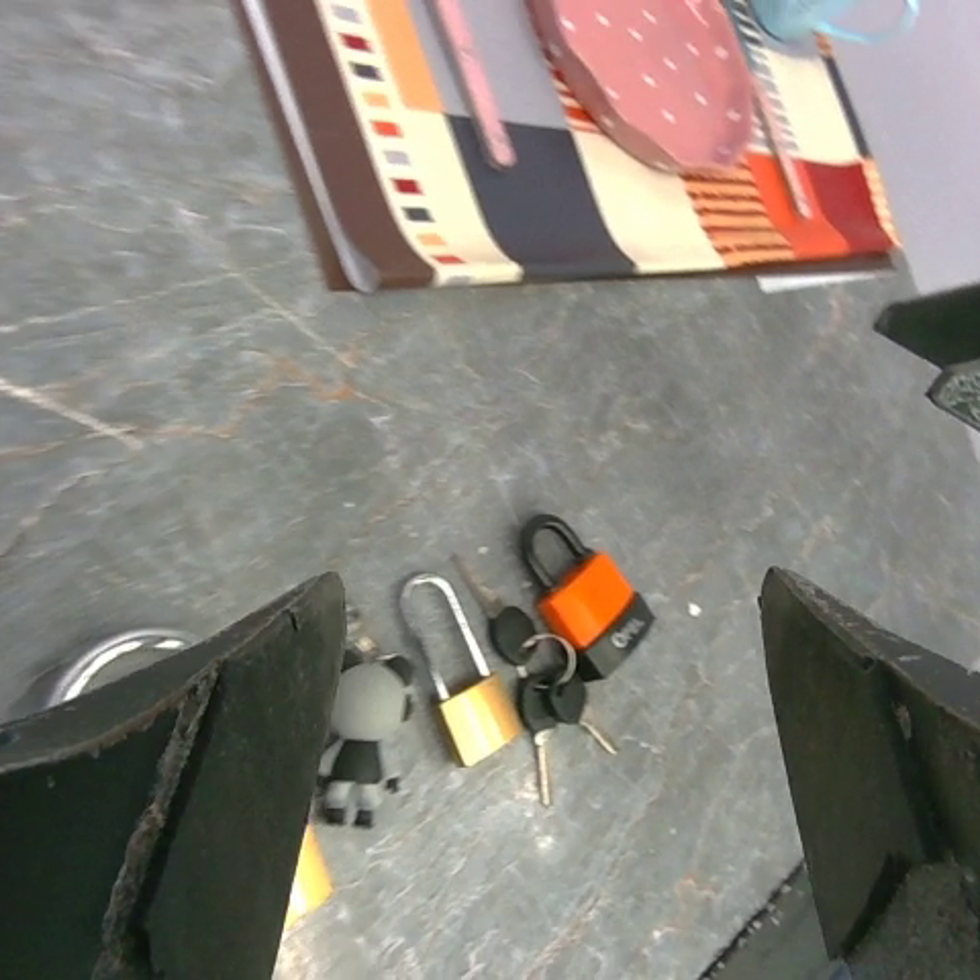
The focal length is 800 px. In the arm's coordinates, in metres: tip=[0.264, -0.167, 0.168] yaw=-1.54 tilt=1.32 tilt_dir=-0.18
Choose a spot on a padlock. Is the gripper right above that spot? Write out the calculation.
Padlock: at (480, 719)
Where the gripper would land: (253, 685)
Error right in the picture ≈ 0.084 m
Error up in the picture ≈ -0.007 m
Picture right, in the arm's axes = (cos(yaw), sin(yaw)) = (cos(-1.54), sin(-1.54)) = (0.031, -1.000)
Picture up, in the arm's axes = (-sin(yaw), cos(yaw)) = (1.000, 0.031)
Move = error right × picture right + error up × picture up = 0.084 × (0.031, -1.000) + (-0.007) × (1.000, 0.031) = (-0.004, -0.084) m
New position = tip + move = (0.264, -0.167) + (-0.004, -0.084) = (0.260, -0.251) m
Distance to move = √((-0.004)² + (-0.084)²) = 0.084 m
Lined up (within 0.02 m)? 0.084 ≥ 0.02, so no
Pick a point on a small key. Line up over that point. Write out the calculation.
Small key: at (566, 699)
Where the gripper would land: (253, 685)
Error right in the picture ≈ 0.129 m
Error up in the picture ≈ 0.004 m
Picture right, in the arm's axes = (cos(yaw), sin(yaw)) = (cos(-1.54), sin(-1.54)) = (0.031, -1.000)
Picture up, in the arm's axes = (-sin(yaw), cos(yaw)) = (1.000, 0.031)
Move = error right × picture right + error up × picture up = 0.129 × (0.031, -1.000) + 0.004 × (1.000, 0.031) = (0.008, -0.129) m
New position = tip + move = (0.264, -0.167) + (0.008, -0.129) = (0.272, -0.296) m
Distance to move = √(0.008² + (-0.129)²) = 0.129 m
Lined up to begin with (within 0.02 m)? 0.129 ≥ 0.02, so no
